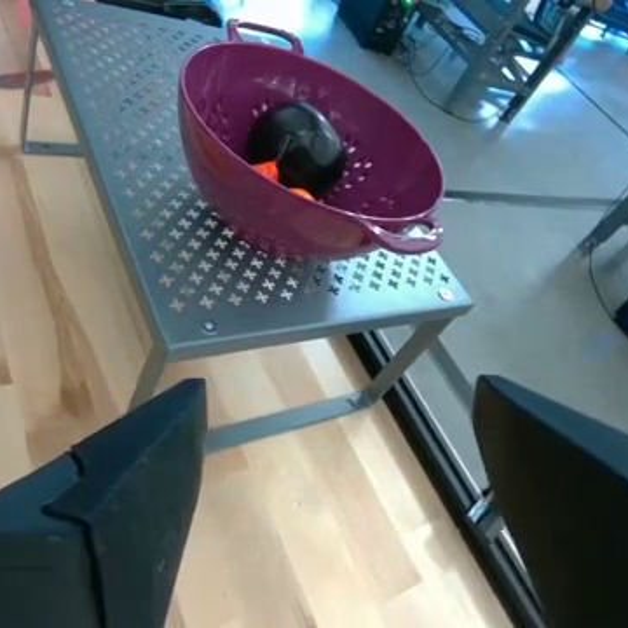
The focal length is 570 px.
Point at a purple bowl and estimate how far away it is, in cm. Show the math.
Location: (243, 187)
Edges: (181, 73), (426, 251)
Apparent size = sqrt((426 - 181)^2 + (251 - 73)^2) = 303 px
Real size ≈ 14.9 cm
Depth = focal length * real size / apparent size = 570 * 14.9 / 303 = 28.0 cm
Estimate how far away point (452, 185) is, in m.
2.689
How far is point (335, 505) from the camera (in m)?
0.396
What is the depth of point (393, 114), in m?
0.352
